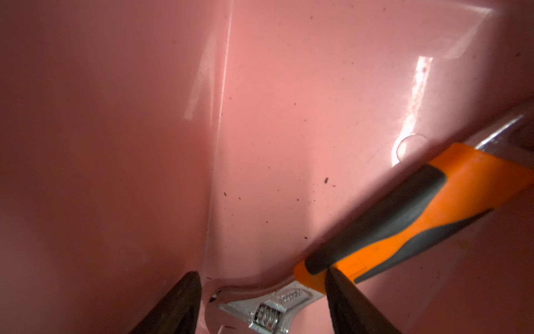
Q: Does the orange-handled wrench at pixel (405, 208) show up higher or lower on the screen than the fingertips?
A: higher
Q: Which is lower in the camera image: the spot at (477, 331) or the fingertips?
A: the spot at (477, 331)
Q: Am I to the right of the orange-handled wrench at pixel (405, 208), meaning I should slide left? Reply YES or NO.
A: NO
